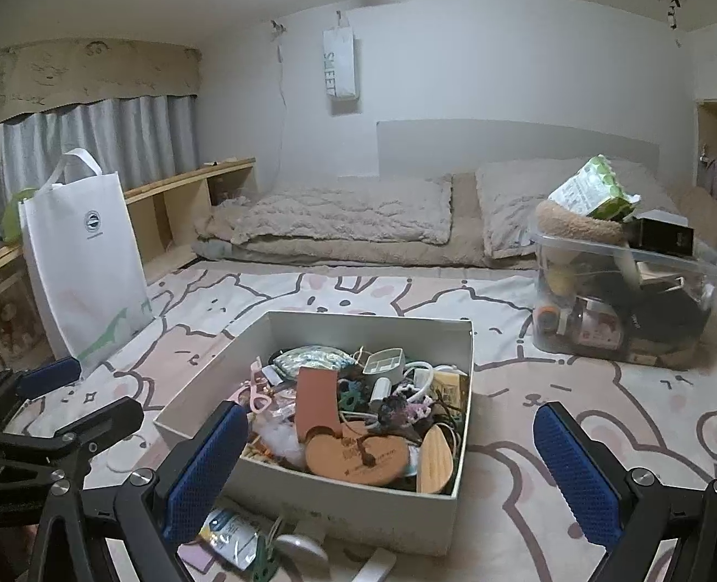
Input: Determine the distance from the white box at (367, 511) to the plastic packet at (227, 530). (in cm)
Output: 15.9 cm.
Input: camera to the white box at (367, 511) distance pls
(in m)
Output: 0.224 m.
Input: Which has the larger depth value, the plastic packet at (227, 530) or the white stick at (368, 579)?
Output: The plastic packet.
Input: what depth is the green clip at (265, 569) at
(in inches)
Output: 9.0 in.
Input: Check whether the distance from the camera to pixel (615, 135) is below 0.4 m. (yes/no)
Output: No.
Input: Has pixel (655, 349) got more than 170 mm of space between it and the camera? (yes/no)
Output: Yes.
